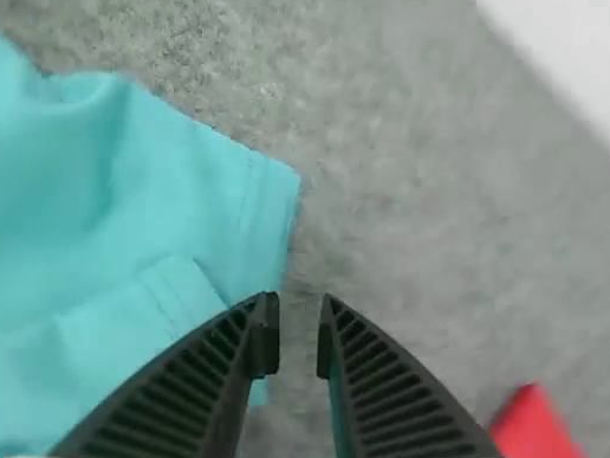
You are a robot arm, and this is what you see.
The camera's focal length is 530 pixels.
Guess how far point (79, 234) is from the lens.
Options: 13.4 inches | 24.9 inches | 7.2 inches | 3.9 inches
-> 7.2 inches
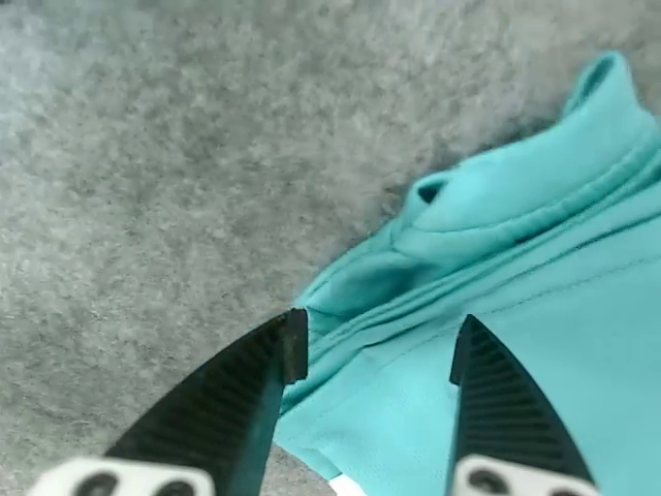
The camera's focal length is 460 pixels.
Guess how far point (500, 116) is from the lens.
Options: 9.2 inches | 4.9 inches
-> 4.9 inches
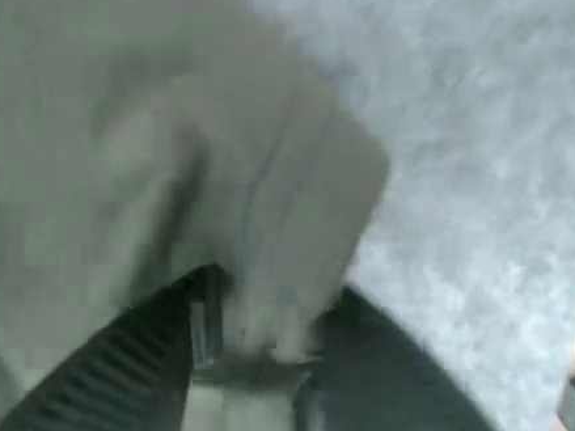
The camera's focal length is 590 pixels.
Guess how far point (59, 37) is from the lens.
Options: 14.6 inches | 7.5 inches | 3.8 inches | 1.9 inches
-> 3.8 inches
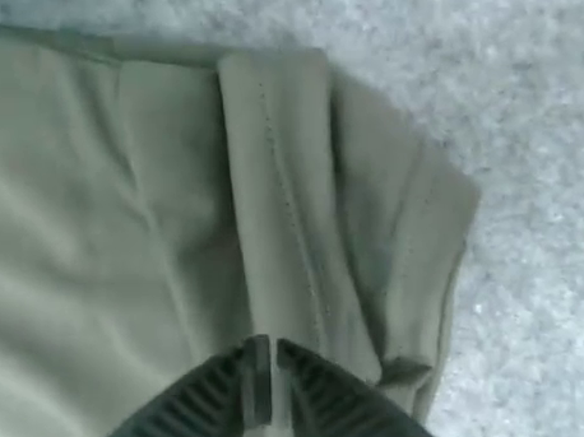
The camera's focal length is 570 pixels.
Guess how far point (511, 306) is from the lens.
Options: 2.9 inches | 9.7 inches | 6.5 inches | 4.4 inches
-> 6.5 inches
